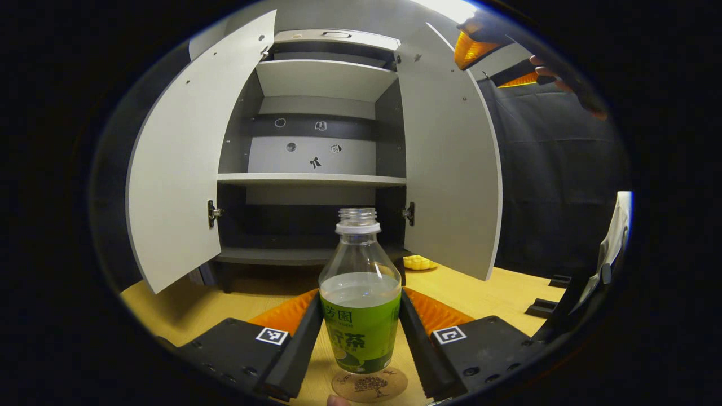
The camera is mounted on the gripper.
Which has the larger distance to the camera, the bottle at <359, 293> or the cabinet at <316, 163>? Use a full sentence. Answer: Of the bottle at <359, 293> and the cabinet at <316, 163>, the camera is farther from the cabinet.
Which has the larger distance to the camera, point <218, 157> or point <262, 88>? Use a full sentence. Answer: Of point <218, 157> and point <262, 88>, the camera is farther from point <262, 88>.
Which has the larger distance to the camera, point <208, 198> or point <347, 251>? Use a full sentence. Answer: Of point <208, 198> and point <347, 251>, the camera is farther from point <208, 198>.
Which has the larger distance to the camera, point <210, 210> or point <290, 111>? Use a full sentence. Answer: Of point <210, 210> and point <290, 111>, the camera is farther from point <290, 111>.
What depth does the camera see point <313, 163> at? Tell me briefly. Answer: The distance between the lens and point <313, 163> is 641 mm.
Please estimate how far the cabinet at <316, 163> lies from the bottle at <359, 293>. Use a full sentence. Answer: The Euclidean distance from the cabinet at <316, 163> to the bottle at <359, 293> measures 615 mm.
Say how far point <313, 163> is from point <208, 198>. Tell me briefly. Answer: distance from point <313, 163> to point <208, 198> is roughly 426 mm
